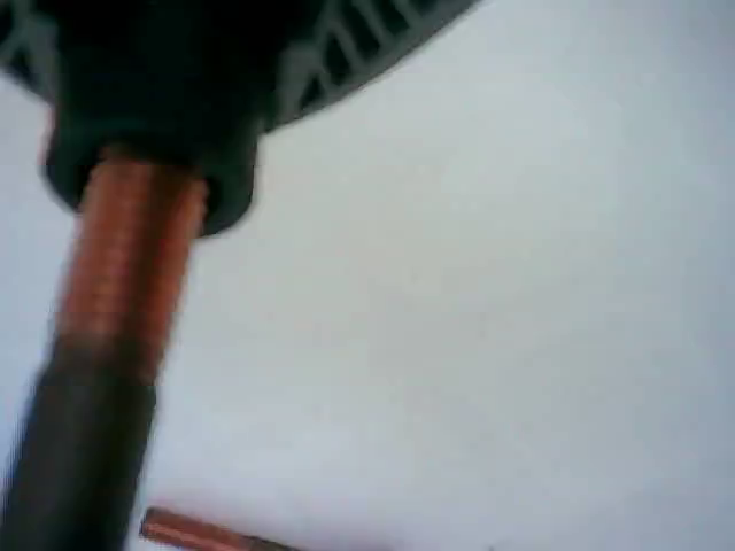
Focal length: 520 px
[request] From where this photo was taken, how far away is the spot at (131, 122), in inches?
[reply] 2.3 in, roughly.
